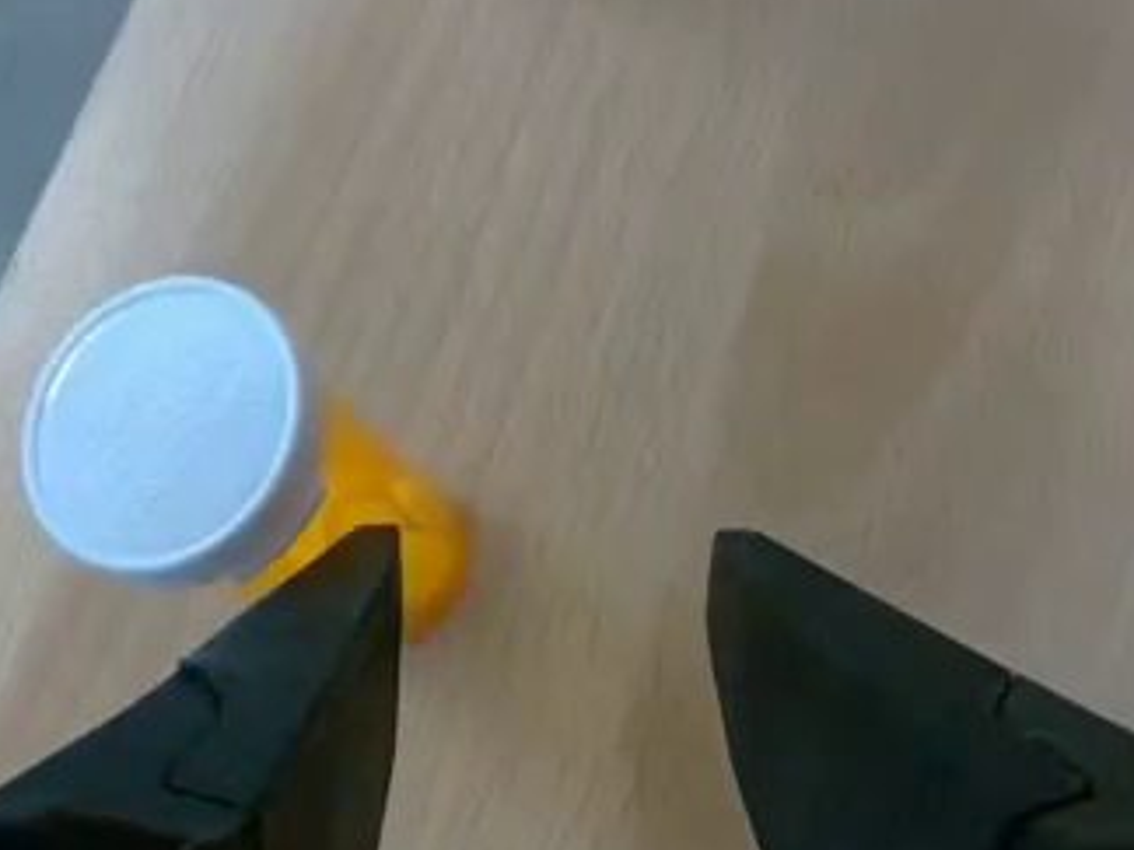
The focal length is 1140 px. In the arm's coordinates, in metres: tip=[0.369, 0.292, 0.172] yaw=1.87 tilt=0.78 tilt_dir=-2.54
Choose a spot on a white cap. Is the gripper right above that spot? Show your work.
White cap: pixel (187, 449)
Spot straight below the gripper: (629, 637)
Offset right in the picture ≈ -0.026 m
Offset up in the picture ≈ 0.006 m
Picture right, in the arm's axes = (cos(yaw), sin(yaw)) = (cos(1.87), sin(1.87)) = (-0.295, 0.956)
Picture up, in the arm's axes = (-sin(yaw), cos(yaw)) = (-0.956, -0.295)
Move = offset right · picture right + offset up · picture up = -0.026 · (-0.295, 0.956) + 0.006 · (-0.956, -0.295) = (0.002, -0.027) m
Target = tip + move = (0.369, 0.292) + (0.002, -0.027) = (0.371, 0.265) m
Distance to move = √(0.002² + (-0.027)²) = 0.027 m
Lined up (within 0.02 m)? 0.027 ≥ 0.02, so no
